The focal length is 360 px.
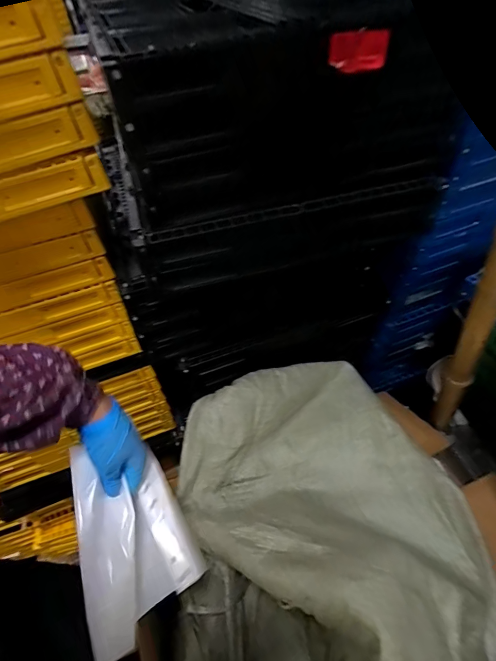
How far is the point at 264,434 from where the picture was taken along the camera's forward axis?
1.929ft

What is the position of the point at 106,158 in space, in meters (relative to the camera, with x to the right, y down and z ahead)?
(-0.374, -0.457, 0.954)

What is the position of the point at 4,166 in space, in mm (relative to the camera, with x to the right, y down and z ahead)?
(-248, -167, 367)

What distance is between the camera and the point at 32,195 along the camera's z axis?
0.38 metres

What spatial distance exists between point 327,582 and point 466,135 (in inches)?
21.81

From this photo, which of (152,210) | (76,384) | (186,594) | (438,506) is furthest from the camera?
(438,506)

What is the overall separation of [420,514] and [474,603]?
115mm

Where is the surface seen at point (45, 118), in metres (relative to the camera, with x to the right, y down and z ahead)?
(-0.197, -0.206, 0.350)

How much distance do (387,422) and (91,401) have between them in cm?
48.7

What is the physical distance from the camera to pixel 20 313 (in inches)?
19.57

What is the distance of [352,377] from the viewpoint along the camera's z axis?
0.69 metres

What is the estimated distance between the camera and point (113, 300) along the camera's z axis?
1.767 feet

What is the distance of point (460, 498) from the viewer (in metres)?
0.53

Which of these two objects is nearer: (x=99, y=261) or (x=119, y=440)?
(x=119, y=440)

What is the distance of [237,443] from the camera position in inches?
21.53

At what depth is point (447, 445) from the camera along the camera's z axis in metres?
0.62

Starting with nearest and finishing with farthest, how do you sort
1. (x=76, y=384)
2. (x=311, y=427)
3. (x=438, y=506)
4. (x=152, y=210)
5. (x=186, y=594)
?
(x=76, y=384)
(x=152, y=210)
(x=186, y=594)
(x=438, y=506)
(x=311, y=427)

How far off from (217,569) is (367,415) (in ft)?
1.12

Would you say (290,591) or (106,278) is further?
(106,278)

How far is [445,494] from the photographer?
540 millimetres

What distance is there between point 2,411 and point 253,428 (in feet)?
1.12

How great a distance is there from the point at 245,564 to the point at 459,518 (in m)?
0.32

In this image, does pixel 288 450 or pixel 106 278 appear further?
pixel 288 450
